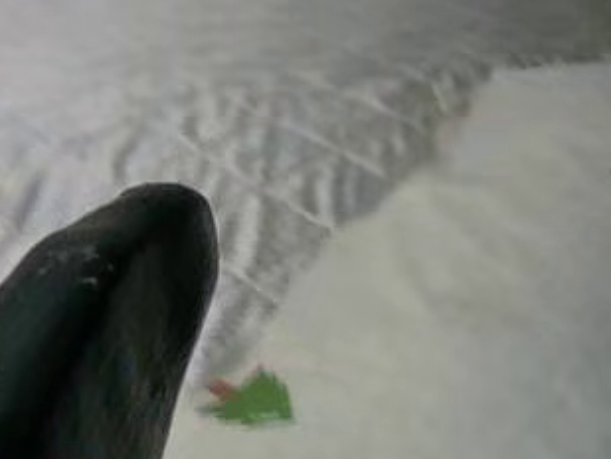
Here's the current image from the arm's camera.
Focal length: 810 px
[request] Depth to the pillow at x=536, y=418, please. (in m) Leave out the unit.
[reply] 0.343
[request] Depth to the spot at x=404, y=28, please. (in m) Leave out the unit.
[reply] 0.997
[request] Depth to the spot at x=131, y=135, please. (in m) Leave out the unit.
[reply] 0.833
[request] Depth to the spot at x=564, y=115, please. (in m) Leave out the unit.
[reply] 0.533
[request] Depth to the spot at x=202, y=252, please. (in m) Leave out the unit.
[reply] 0.103
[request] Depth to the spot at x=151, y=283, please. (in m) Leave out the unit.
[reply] 0.085
